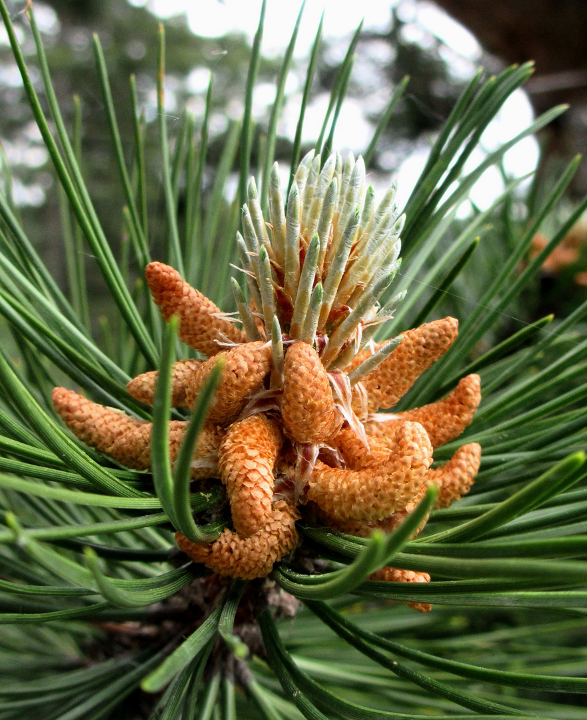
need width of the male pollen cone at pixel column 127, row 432 0.7 cm.
